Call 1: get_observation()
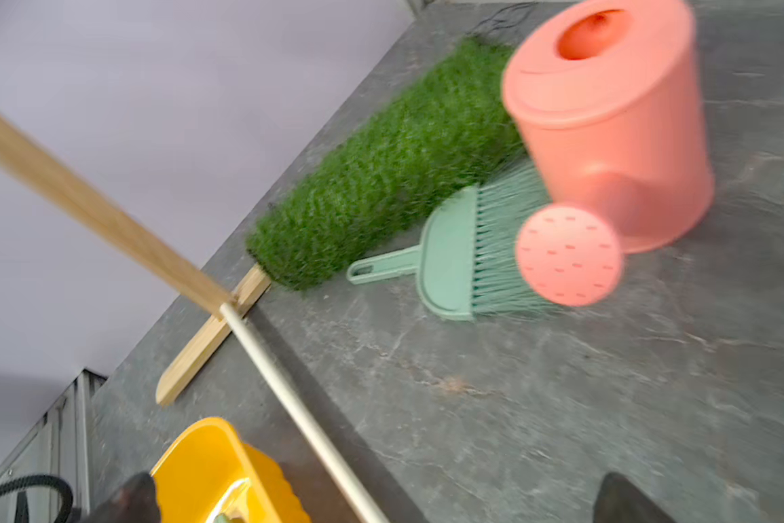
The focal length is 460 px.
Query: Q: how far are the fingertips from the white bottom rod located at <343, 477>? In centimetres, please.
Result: 22.7
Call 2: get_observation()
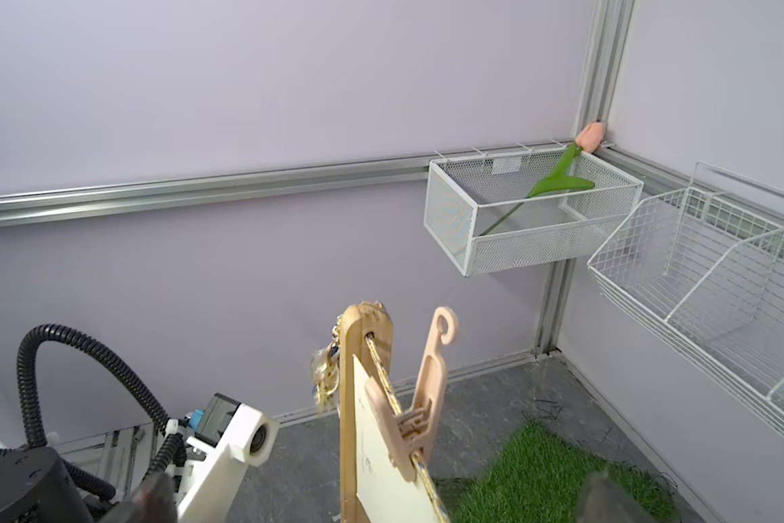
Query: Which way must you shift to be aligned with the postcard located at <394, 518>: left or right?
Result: right
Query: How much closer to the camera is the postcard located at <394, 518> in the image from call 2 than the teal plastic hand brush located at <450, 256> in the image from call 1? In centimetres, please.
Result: 10.4
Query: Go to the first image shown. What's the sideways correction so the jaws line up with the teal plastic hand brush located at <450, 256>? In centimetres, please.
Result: right 6.1
